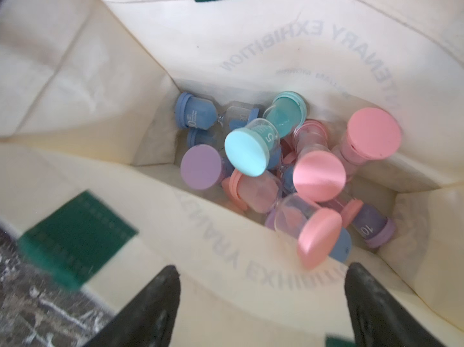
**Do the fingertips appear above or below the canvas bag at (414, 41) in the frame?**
below

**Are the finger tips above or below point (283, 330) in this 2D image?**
above

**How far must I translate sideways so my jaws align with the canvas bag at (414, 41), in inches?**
3.5 inches to the right

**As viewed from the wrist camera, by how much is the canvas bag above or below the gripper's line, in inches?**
3.4 inches up

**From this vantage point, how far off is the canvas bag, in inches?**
5.1 inches

